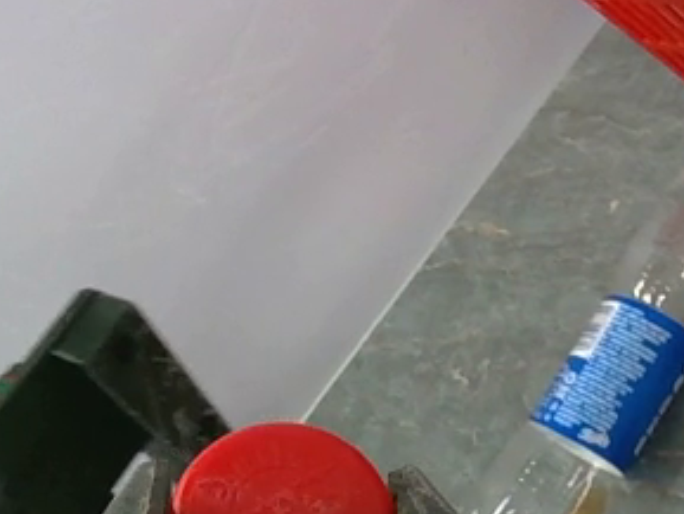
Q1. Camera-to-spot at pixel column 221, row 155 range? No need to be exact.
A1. 745 mm

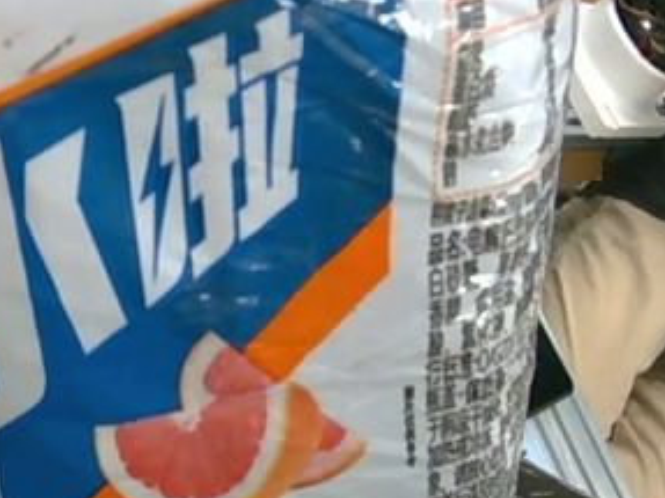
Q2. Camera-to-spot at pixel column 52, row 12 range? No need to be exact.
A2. 58 mm

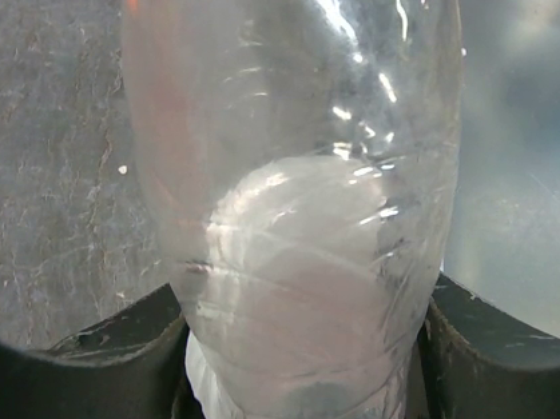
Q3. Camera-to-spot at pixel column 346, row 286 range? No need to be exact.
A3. 71 mm

